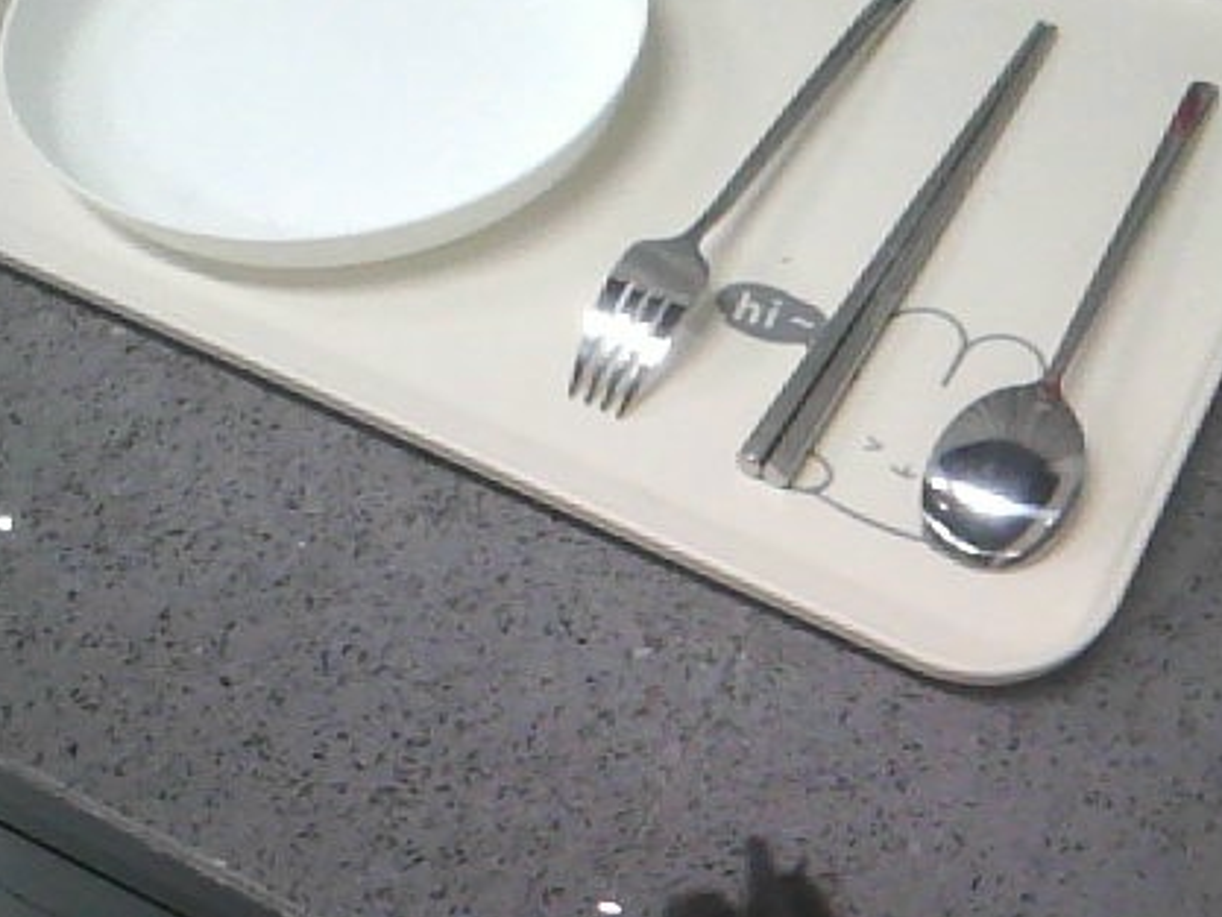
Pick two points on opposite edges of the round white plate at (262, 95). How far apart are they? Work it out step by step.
Physical span ≈ 17.1 cm
Edges: (7, 99), (616, 99)
Apparent span = 616 − 7 = 609 px
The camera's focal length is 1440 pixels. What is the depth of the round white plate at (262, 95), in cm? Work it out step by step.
Distance = focal length × physical span ÷ apparent span = 1440 × 17.1 ÷ 609 = 40.4 cm
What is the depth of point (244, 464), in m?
0.360
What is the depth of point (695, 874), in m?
0.305
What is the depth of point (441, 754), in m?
0.319
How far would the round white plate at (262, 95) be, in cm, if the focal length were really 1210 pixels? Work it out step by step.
Distance = focal length × physical span ÷ apparent span = 1210 × 17.1 ÷ 609 = 34.0 cm
